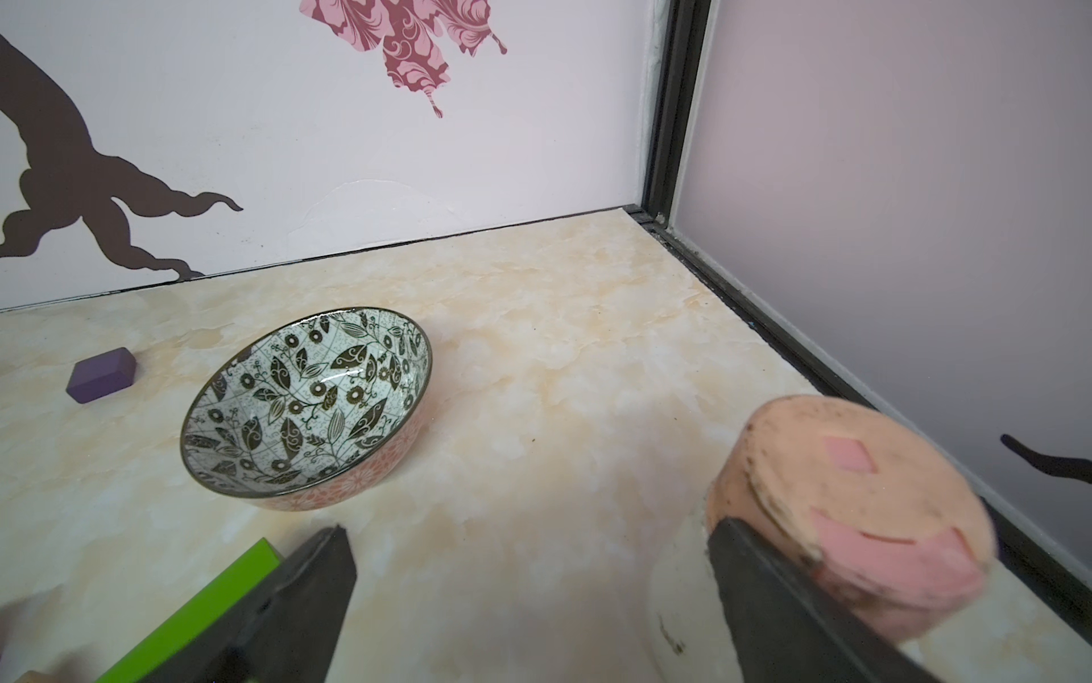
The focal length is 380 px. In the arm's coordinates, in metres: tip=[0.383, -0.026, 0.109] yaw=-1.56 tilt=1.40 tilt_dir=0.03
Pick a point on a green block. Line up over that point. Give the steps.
Green block: at (259, 560)
Where the gripper would land: (548, 680)
Error right in the picture ≈ -0.122 m
Error up in the picture ≈ 0.028 m
Picture right, in the arm's axes = (cos(yaw), sin(yaw)) = (cos(-1.56), sin(-1.56)) = (0.011, -1.000)
Picture up, in the arm's axes = (-sin(yaw), cos(yaw)) = (1.000, 0.011)
Move = error right · picture right + error up · picture up = -0.122 · (0.011, -1.000) + 0.028 · (1.000, 0.011) = (0.027, 0.122) m
Goal = tip + move = (0.383, -0.026) + (0.027, 0.122) = (0.410, 0.096) m
Length of the move = √(0.027² + 0.122²) = 0.125 m
Lined up already (within 0.02 m)? 0.125 ≥ 0.02, so no
